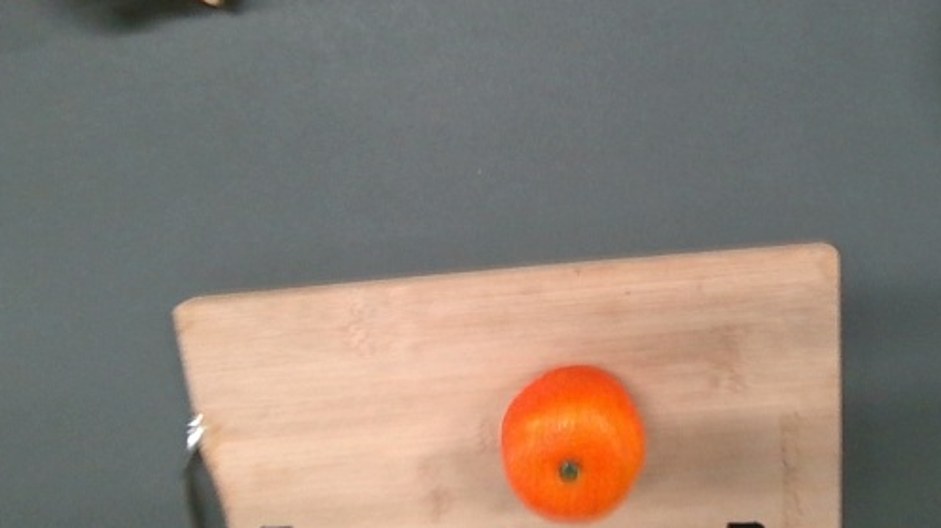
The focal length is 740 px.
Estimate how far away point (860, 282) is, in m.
0.372
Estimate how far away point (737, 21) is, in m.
0.345
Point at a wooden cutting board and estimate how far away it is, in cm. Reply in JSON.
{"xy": [351, 402], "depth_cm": 37.5}
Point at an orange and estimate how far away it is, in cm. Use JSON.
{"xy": [574, 428], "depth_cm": 32.2}
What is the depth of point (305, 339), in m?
0.369
